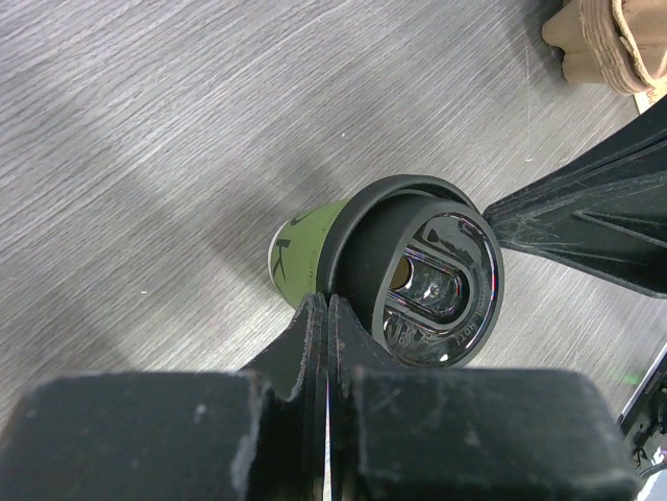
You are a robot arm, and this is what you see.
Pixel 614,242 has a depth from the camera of 6.5 inches.
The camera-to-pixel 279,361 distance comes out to 3.4 inches.
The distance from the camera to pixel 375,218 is 5.8 inches.
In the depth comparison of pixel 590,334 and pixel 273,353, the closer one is pixel 273,353.
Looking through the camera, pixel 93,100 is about 8.0 inches away.
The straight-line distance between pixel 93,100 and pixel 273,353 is 7.2 inches.
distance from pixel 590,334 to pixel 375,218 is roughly 15.0 inches
